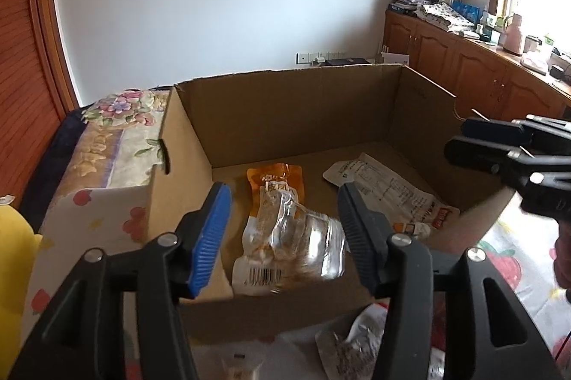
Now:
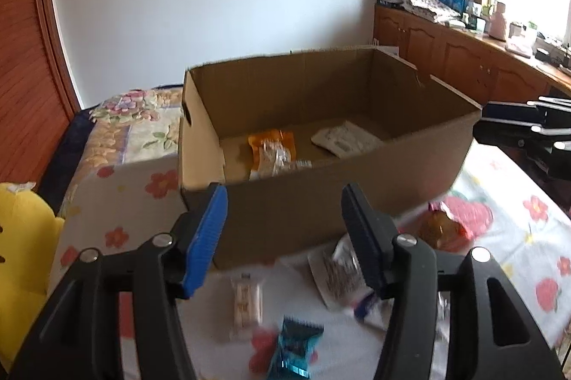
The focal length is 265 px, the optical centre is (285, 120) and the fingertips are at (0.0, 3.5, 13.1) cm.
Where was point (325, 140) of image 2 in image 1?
[341, 178]
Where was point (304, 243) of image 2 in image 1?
[312, 319]
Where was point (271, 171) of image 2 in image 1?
[274, 219]
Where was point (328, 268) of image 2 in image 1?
[339, 352]
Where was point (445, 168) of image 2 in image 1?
[479, 219]
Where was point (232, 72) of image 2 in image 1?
[229, 89]
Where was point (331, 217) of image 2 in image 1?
[347, 291]
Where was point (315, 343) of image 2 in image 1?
out of view
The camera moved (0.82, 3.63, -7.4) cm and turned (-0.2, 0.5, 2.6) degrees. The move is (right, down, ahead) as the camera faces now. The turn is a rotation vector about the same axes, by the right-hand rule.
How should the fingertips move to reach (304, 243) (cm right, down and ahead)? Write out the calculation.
Match in image 1: (312, 319)
Lens distortion: too large to triangulate
Estimated depth ≈ 23.1 cm
Right of the camera ≈ 1.8 cm
Down from the camera ≈ 11.7 cm
Offset = (right, down, depth) - fingertips = (1.8, 11.7, 23.1) - (0.0, 3.5, 13.1) = (1.8, 8.2, 10.0) cm
Between the fingers? no
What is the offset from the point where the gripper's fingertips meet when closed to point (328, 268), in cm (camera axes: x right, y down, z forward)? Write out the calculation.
Match in image 1: (339, 352)
Lens distortion: too large to triangulate
Estimated depth ≈ 21.2 cm
Right of the camera ≈ 3.9 cm
Down from the camera ≈ 13.5 cm
Offset = (right, down, depth) - fingertips = (3.9, 13.5, 21.2) - (0.0, 3.5, 13.1) = (3.9, 10.0, 8.1) cm
Between the fingers? no
